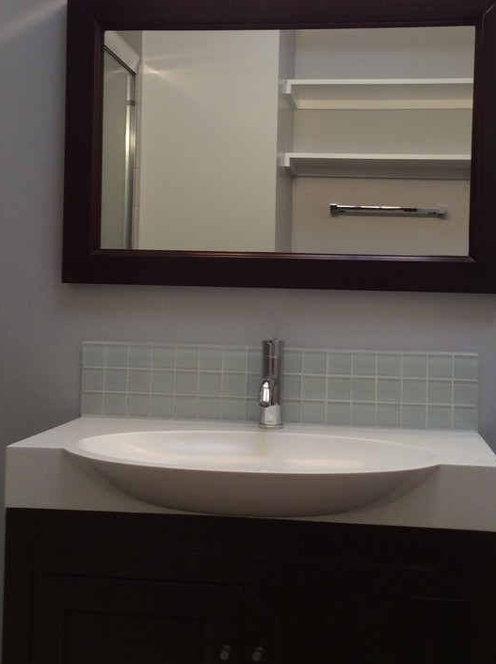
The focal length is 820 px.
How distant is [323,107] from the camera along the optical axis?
169cm

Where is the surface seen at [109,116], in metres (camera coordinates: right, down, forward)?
(-0.30, -0.48, 1.79)

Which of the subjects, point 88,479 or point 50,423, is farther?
point 50,423

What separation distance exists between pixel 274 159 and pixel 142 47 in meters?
0.39

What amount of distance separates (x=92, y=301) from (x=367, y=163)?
677mm

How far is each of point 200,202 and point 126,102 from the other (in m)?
0.28

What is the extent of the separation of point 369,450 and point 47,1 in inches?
47.3

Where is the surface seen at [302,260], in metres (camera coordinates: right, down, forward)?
(0.12, -0.15, 1.72)

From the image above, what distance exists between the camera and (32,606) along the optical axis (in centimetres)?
147

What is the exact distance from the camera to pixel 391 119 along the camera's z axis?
1.67 meters

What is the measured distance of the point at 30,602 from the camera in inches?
57.9

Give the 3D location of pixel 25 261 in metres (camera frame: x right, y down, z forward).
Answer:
(-0.50, -0.16, 1.86)

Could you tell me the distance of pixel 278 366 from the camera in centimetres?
171

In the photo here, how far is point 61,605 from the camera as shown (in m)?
1.46

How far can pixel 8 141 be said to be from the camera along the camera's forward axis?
1846 millimetres

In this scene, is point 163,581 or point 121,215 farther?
point 121,215

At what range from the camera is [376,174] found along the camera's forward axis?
1672mm

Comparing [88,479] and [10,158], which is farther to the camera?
[10,158]

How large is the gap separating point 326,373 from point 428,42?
728mm

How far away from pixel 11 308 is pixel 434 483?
1.03 m

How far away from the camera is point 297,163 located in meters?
1.70
